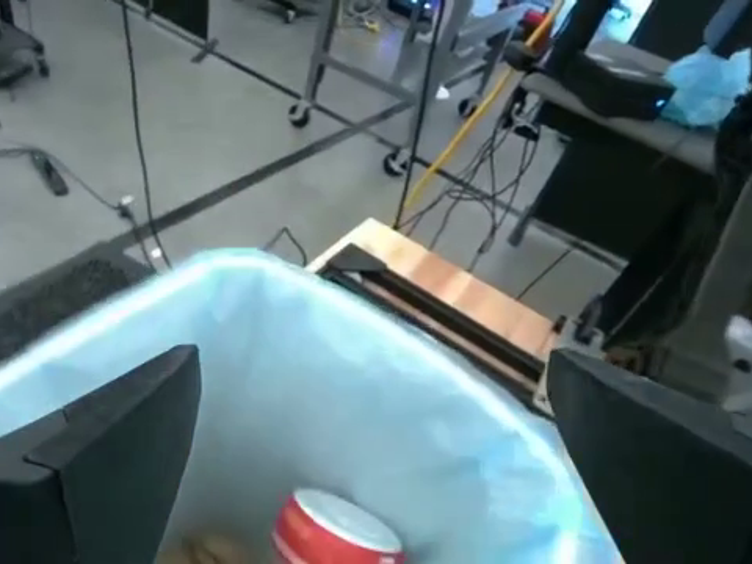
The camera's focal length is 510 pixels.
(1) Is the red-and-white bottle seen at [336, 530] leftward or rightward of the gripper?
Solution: Left, as far as I can tell.
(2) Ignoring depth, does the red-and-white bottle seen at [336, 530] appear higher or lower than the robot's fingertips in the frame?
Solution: The red-and-white bottle seen at [336, 530] is lower in the frame.
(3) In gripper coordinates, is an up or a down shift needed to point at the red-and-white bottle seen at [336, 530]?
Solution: Go down.
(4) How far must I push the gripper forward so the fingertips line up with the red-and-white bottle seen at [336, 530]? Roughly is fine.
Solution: Close to 0.09 meters.
